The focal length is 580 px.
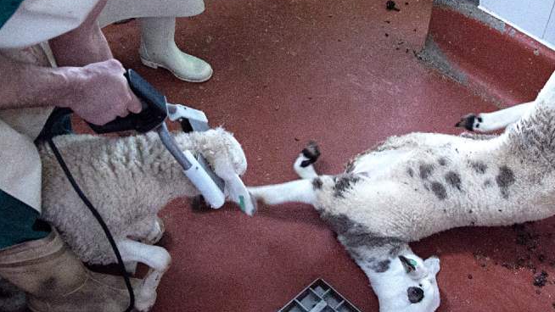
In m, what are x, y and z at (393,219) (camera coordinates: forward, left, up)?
(1.85, -0.37, -0.20)

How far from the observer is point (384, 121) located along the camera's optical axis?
2.50 meters

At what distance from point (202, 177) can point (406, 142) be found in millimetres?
875

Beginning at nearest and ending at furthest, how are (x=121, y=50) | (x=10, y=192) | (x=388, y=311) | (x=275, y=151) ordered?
(x=10, y=192) → (x=388, y=311) → (x=275, y=151) → (x=121, y=50)

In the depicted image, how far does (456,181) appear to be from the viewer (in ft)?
6.21

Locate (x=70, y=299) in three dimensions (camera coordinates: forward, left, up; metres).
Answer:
(1.78, 0.60, -0.42)

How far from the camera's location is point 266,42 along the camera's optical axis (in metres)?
2.92

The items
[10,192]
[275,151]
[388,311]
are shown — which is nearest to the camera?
[10,192]

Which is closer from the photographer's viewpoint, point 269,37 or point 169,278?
point 169,278

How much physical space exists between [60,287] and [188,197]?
0.60 m

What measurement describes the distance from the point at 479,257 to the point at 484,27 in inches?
43.2

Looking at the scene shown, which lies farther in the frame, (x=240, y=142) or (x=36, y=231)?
(x=240, y=142)

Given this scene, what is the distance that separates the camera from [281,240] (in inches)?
81.8

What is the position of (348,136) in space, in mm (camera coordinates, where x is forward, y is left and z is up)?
(2437, -300, 85)

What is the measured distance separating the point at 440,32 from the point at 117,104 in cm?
186

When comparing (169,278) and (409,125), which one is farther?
(409,125)

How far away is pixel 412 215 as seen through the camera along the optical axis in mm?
1852

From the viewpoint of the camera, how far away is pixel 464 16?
259 centimetres

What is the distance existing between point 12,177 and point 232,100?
1274mm

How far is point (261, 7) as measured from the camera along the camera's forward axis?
3.16 meters

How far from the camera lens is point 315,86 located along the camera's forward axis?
267 centimetres

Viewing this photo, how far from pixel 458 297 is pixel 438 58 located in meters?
1.30

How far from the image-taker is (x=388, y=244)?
6.05 ft
